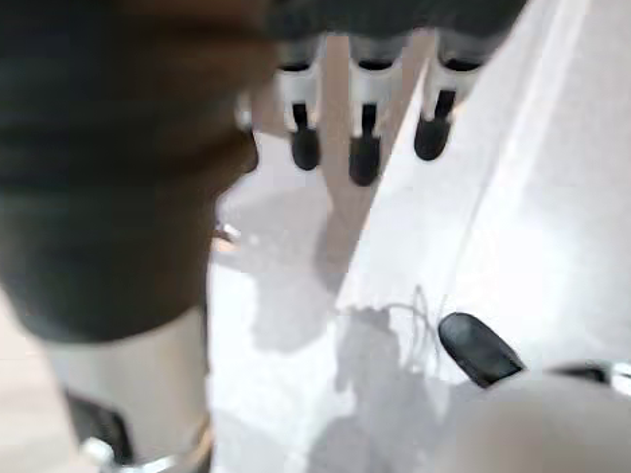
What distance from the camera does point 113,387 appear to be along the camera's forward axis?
0.256 feet

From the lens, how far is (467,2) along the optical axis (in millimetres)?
80

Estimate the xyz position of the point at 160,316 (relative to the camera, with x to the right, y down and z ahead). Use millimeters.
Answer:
(-28, 15, 76)

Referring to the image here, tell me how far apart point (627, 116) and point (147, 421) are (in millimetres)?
750

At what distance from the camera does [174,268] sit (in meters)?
0.07

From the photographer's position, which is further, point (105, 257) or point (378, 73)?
point (378, 73)

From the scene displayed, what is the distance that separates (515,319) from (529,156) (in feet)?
0.79

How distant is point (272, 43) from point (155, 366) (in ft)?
0.20

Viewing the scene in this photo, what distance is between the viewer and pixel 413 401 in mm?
621

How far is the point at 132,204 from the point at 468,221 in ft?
2.09

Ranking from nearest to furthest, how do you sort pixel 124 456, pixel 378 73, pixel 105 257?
1. pixel 105 257
2. pixel 124 456
3. pixel 378 73

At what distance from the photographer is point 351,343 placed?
0.66m

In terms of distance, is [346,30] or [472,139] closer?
[346,30]

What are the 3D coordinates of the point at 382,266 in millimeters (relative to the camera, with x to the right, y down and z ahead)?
(105, 48, 662)

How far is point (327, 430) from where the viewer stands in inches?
25.36

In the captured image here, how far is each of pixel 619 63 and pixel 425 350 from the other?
497 millimetres

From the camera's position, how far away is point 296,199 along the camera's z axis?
2.333ft

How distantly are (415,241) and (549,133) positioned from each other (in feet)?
0.80

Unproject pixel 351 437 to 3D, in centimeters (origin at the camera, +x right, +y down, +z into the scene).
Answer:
(5.6, 31.1, 63.5)

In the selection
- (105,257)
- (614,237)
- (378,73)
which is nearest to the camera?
(105,257)

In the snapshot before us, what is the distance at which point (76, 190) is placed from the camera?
2.36 inches

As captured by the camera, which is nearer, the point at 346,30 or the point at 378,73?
the point at 346,30

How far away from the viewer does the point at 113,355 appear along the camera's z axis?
0.07 meters
